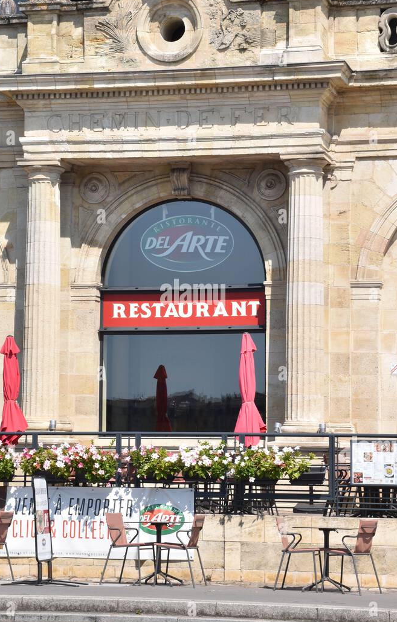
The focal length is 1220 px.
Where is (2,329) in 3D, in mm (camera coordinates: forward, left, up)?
(25478, 4106, -385)

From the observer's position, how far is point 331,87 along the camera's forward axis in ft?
78.7

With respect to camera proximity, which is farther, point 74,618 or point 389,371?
point 389,371

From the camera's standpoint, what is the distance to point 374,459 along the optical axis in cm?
1880

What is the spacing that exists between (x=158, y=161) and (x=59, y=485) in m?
7.88

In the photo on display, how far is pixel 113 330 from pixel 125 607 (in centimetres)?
1120

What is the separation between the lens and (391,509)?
18.5m

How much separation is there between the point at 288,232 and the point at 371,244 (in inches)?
68.2

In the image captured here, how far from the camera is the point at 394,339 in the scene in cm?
2426

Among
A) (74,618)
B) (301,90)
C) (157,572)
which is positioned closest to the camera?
(74,618)

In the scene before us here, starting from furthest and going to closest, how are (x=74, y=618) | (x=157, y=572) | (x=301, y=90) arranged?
(x=301, y=90), (x=157, y=572), (x=74, y=618)

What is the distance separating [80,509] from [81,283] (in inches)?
288

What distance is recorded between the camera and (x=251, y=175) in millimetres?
25083

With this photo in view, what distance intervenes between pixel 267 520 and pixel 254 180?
8.72 meters

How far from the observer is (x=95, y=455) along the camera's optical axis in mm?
19501

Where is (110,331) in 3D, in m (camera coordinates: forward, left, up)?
(25.61, 1.85, -0.44)

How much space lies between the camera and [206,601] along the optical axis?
586 inches

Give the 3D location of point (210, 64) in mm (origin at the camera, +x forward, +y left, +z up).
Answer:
(24335, -240, 4902)

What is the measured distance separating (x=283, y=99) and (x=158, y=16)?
3.23 m

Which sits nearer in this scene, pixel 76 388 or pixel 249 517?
pixel 249 517

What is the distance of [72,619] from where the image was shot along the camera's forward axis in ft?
47.0

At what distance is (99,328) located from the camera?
25.5m
